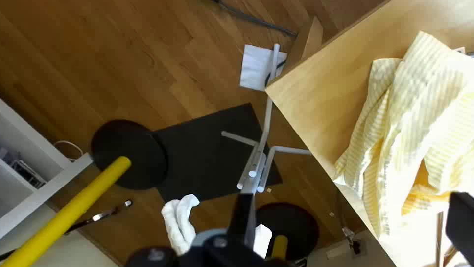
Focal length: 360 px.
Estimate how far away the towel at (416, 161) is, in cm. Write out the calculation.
Physical size ≈ 30.5 cm
Opposite edges: (393, 226), (457, 52)
Size in the image = √((457 − 393)² + (226 − 52)²) = 185 px
Distance = focal length × physical size / size in the image = 360 × 30.5 / 185 = 59.4 cm
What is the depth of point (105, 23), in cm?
137.2
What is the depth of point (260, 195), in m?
1.671
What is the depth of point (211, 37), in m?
1.353
